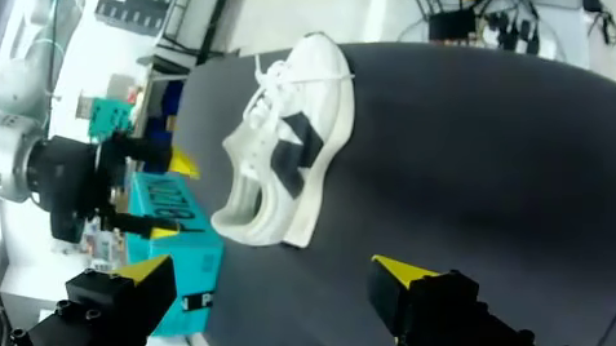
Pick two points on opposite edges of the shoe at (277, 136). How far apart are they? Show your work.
Real span ≈ 11.8 cm
Edge pixels: (242, 123), (332, 158)
Span in pixels = sqrt((332 - 242)^2 + (158 - 123)^2) = 97 px
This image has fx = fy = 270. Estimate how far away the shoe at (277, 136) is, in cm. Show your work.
Depth = focal length * real span / span in pixels = 270 * 11.8 / 97 = 32.8 cm
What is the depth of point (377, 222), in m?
0.276
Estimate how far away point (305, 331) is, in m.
0.328
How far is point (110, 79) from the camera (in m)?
2.563
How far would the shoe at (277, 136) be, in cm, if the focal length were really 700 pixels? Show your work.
Depth = focal length * real span / span in pixels = 700 * 11.8 / 97 = 85.2 cm
